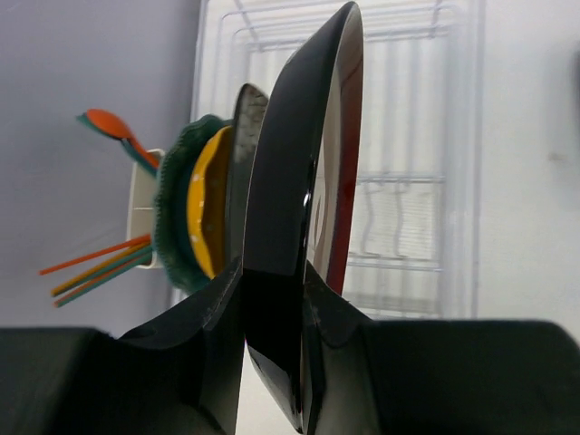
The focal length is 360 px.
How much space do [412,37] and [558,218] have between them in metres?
0.291

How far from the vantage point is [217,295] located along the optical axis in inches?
3.91

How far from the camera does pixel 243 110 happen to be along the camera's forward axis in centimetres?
29.8

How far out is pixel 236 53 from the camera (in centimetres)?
53.7

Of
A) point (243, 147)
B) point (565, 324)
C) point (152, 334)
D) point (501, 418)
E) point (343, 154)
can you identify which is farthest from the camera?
point (565, 324)

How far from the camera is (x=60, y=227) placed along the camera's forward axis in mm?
373

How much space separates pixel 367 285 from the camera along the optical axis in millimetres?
456

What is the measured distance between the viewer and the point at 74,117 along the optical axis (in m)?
0.380

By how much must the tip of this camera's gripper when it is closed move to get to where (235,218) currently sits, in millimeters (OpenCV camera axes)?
(-39, -20, 158)

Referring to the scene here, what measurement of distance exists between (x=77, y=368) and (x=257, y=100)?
307 mm

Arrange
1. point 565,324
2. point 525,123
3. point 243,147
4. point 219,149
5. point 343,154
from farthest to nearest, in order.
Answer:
point 525,123
point 565,324
point 219,149
point 243,147
point 343,154

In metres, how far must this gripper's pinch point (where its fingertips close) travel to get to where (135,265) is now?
0.276

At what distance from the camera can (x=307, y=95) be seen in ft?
0.364

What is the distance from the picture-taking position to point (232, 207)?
302mm

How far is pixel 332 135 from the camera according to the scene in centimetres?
23.3

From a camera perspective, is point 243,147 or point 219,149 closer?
point 243,147

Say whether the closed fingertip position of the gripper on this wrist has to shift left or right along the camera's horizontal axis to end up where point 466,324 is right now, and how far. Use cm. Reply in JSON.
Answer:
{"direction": "right", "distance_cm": 2.3}

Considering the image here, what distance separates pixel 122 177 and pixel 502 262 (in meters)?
0.480

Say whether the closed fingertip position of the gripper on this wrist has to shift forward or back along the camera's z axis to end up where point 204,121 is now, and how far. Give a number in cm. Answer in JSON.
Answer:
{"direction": "forward", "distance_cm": 21.1}

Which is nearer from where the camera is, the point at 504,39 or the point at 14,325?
the point at 14,325

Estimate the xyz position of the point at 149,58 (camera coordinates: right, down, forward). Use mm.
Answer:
(-191, -230, 491)

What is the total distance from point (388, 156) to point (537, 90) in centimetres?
19.0

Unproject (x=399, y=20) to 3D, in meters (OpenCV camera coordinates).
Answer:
(0.153, -0.275, 0.476)

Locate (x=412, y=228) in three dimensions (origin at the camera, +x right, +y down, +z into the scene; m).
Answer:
(0.160, 0.008, 0.447)

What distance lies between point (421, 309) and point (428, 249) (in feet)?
0.244

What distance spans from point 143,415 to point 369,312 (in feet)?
1.412

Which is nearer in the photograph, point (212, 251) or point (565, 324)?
point (212, 251)
